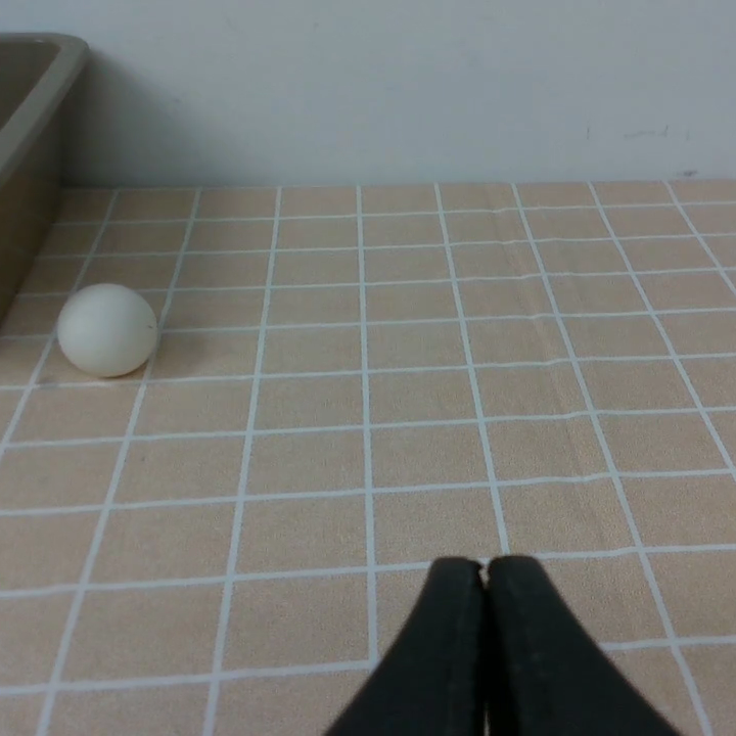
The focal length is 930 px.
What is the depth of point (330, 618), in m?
0.306
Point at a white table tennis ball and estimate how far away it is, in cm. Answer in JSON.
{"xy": [104, 320], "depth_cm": 39.3}
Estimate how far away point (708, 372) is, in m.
0.415
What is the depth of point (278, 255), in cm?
50.4
